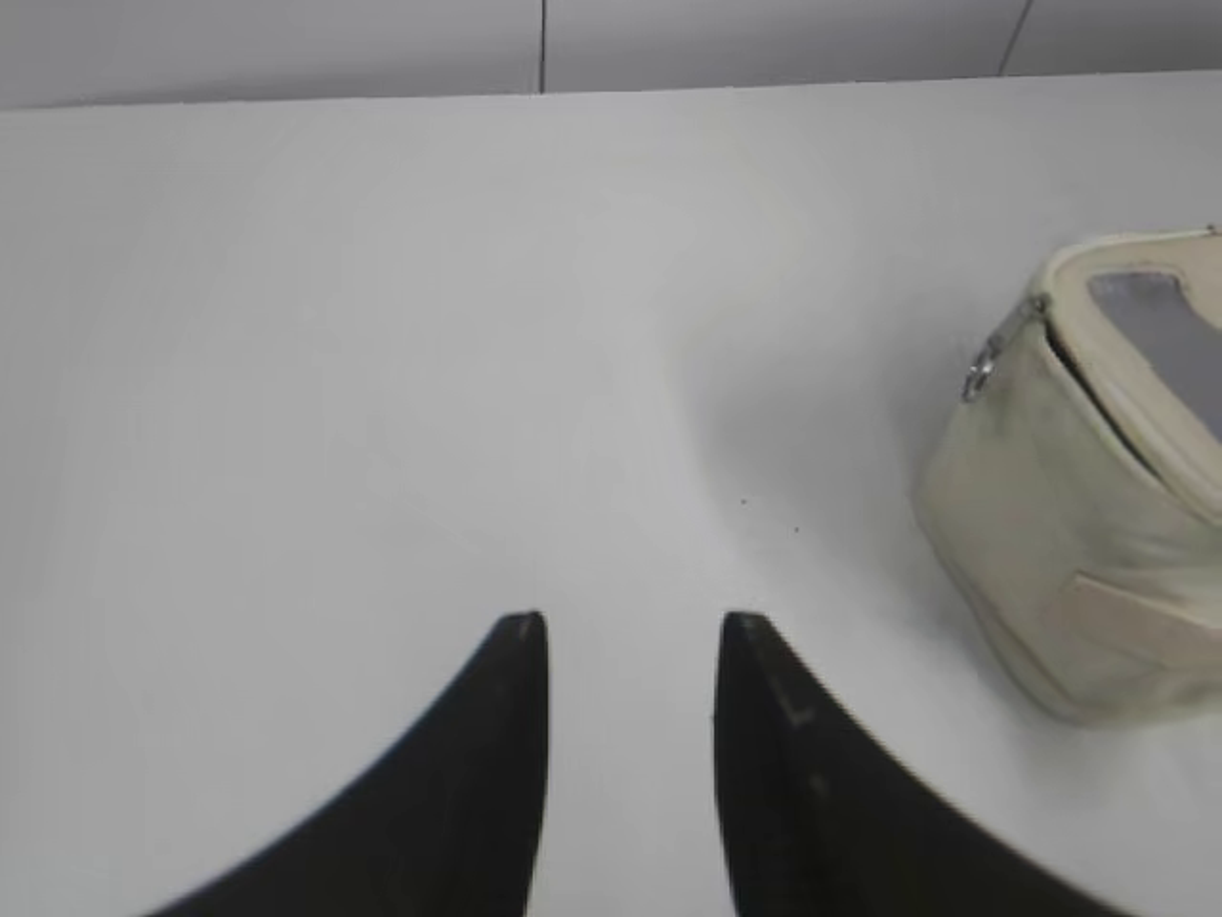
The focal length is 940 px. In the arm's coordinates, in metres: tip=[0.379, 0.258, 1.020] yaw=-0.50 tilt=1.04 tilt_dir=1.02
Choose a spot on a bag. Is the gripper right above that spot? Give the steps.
Bag: at (1089, 495)
Going straight down, the gripper lands: below the image
Error right in the image: about 0.177 m
Error up in the image: about 0.140 m
Image right, in the arm's axes = (cos(yaw), sin(yaw)) = (cos(-0.50), sin(-0.50)) = (0.878, -0.479)
Image up, in the arm's axes = (-sin(yaw), cos(yaw)) = (0.479, 0.878)
Move = error right * image right + error up * image up = 0.177 * (0.878, -0.479) + 0.140 * (0.479, 0.878) = (0.222, 0.038) m
Goal = tip + move = (0.379, 0.258) + (0.222, 0.038) = (0.601, 0.296) m
Length of the move = sqrt(0.222^2 + 0.038^2) = 0.225 m
Lined up (within 0.02 m)? 0.225 >= 0.02, so no
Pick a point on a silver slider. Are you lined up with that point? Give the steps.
Silver slider: at (980, 369)
Going straight down, the gripper lands: below the image
Error right in the image: about 0.158 m
Error up in the image: about 0.206 m
Image right, in the arm's axes = (cos(yaw), sin(yaw)) = (cos(-0.50), sin(-0.50)) = (0.878, -0.479)
Image up, in the arm's axes = (-sin(yaw), cos(yaw)) = (0.479, 0.878)
Move = error right * image right + error up * image up = 0.158 * (0.878, -0.479) + 0.206 * (0.479, 0.878) = (0.237, 0.105) m
Goal = tip + move = (0.379, 0.258) + (0.237, 0.105) = (0.616, 0.363) m
Length of the move = sqrt(0.237^2 + 0.105^2) = 0.259 m
Lined up (within 0.02 m)? 0.259 >= 0.02, so no
